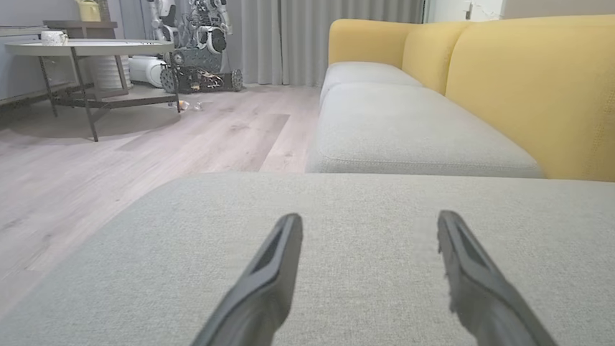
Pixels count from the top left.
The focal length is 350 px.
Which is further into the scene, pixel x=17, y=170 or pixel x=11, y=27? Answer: Pixel x=11, y=27.
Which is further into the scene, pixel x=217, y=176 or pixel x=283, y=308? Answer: Pixel x=217, y=176.
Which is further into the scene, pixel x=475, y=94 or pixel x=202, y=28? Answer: Pixel x=202, y=28.
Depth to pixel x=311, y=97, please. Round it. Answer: 3.3 m.
